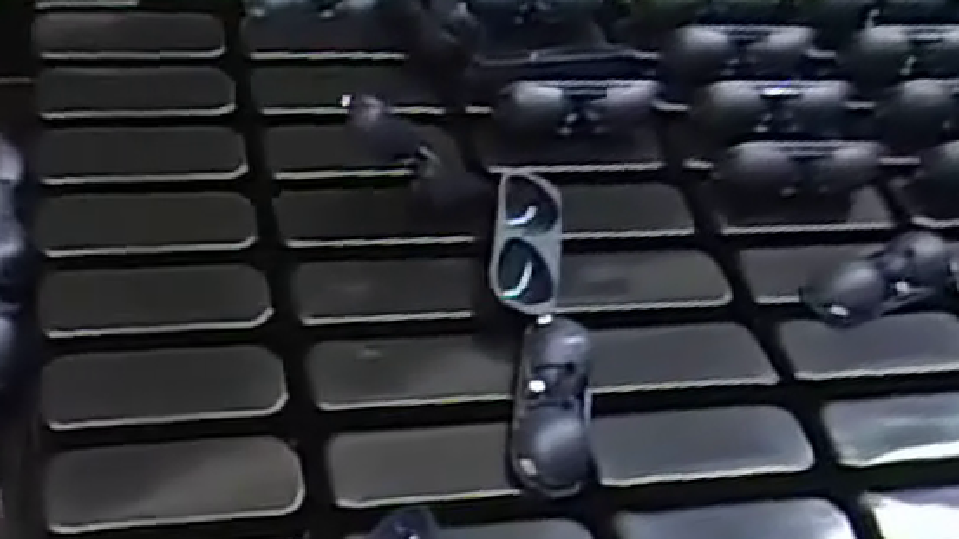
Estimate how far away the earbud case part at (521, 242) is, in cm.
38.2
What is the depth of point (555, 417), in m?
0.339
